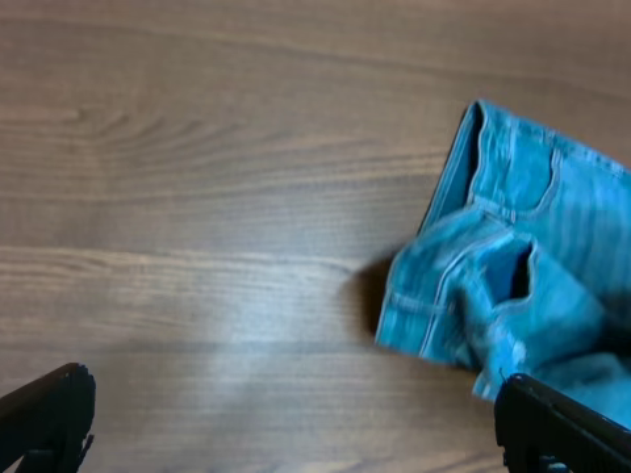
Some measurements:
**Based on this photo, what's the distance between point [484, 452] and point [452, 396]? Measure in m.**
0.053m

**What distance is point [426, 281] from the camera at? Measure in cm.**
30.6cm

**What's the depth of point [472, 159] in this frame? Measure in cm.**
44.0cm

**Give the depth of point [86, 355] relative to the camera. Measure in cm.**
30.8cm

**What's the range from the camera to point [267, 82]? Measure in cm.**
40.6cm

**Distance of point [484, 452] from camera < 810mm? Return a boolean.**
True

